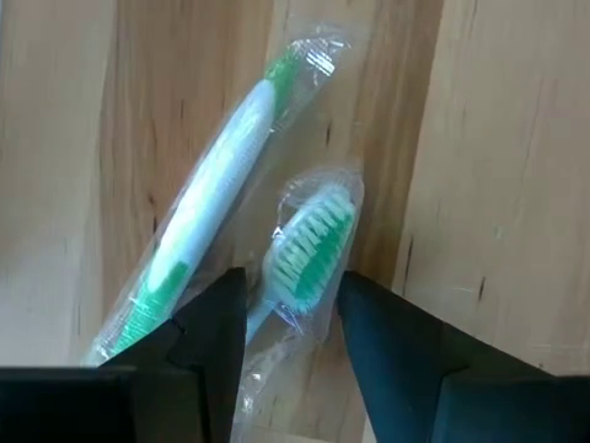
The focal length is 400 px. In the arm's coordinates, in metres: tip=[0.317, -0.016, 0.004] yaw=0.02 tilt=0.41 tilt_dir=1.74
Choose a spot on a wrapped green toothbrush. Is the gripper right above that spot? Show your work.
Wrapped green toothbrush: pixel (311, 251)
Where the gripper would land: (295, 294)
Offset right in the image ≈ 0.004 m
Offset up in the image ≈ 0.012 m
Image right, in the arm's axes = (cos(yaw), sin(yaw)) = (cos(0.02), sin(0.02)) = (1.000, 0.020)
Image up, in the arm's axes = (-sin(yaw), cos(yaw)) = (-0.020, 1.000)
Move = offset right × image right + offset up × image up = 0.004 × (1.000, 0.020) + 0.012 × (-0.020, 1.000) = (0.004, 0.012) m
Target = tip + move = (0.317, -0.016) + (0.004, 0.012) = (0.321, -0.004) m
Length of the move = √(0.004² + 0.012²) = 0.013 m
Lined up (within 0.02 m)? 0.013 < 0.02, so yes
